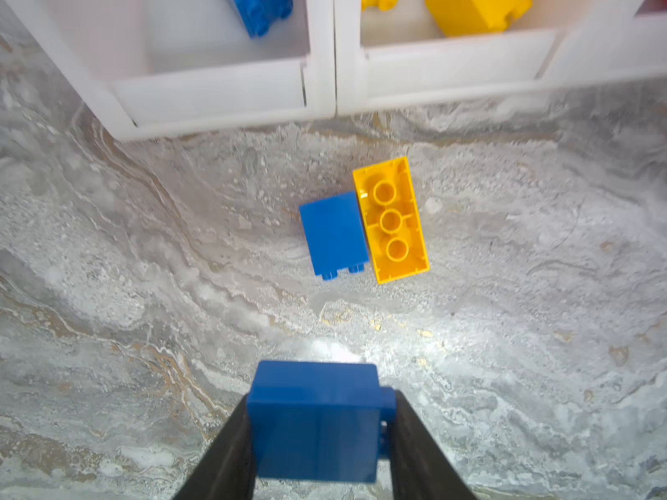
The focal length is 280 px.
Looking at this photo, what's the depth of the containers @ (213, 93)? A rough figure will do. About 135 mm
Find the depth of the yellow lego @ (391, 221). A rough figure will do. About 167 mm
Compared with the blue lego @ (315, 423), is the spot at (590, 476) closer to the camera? No
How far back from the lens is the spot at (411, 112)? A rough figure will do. About 180 mm
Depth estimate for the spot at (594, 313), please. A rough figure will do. About 201 mm
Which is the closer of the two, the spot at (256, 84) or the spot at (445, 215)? The spot at (256, 84)
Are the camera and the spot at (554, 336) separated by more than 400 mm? No
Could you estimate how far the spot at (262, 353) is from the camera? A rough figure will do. About 196 mm
